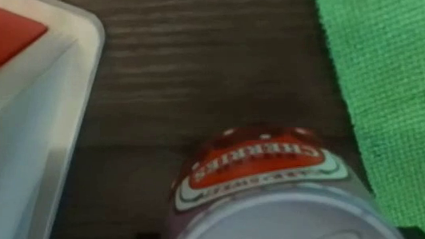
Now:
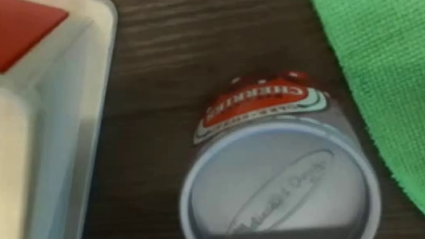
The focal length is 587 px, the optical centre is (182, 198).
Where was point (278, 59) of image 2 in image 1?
[282, 106]
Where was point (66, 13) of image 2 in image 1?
[46, 29]
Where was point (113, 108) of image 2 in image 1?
[89, 138]
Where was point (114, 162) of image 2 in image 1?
[84, 197]
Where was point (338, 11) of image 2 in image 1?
[356, 63]
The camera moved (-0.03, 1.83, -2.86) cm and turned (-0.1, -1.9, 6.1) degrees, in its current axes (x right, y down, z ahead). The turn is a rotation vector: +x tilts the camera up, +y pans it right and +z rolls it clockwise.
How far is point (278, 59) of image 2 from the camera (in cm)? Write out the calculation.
Match in image 1: (282, 106)
Lens distortion: small
With the camera's turn undone = (282, 106) rotated by (0.1, 1.9, -6.1) degrees = (292, 93)
Shift in y = 93 - 59 = 34 px
Pixels from centre = 93 - 198 = -105 px
Depth = (focal length * move down - pixels from centre * move ahead) / shift = (587 * 1.83 - (-105) * (-2.86)) / 34 = (1074.21 - 300.3) / 34 = 773.91 / 34 = 22.8 cm
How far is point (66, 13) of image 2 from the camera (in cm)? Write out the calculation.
Match in image 1: (46, 29)
Lens distortion: small
With the camera's turn undone = (46, 29) rotated by (0.1, 1.9, -6.1) degrees = (49, 43)
Shift in y = 43 - 13 = 30 px
Pixels from centre = 43 - 198 = -155 px
Depth = (focal length * move down - pixels from centre * move ahead) / shift = (587 * 1.83 - (-155) * (-2.86)) / 30 = (1074.21 - 443.3) / 30 = 630.91 / 30 = 21.0 cm
